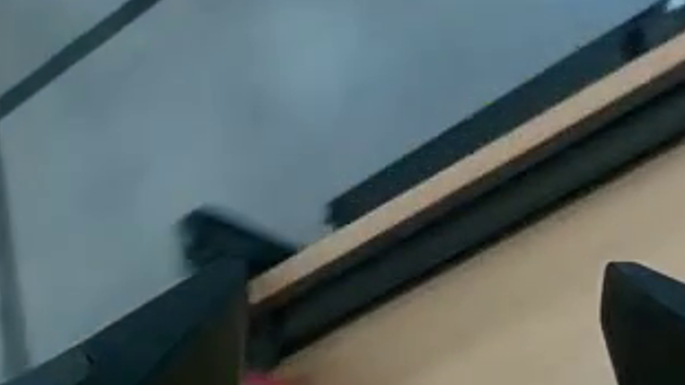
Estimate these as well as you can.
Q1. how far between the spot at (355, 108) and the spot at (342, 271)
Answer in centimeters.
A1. 108.1 cm

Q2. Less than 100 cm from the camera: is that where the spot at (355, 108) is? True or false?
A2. false

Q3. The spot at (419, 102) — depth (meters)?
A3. 1.296 m

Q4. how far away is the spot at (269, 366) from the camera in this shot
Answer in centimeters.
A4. 29.2 cm

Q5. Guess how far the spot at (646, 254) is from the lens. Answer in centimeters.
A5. 25.2 cm

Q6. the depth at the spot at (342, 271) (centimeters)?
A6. 28.7 cm

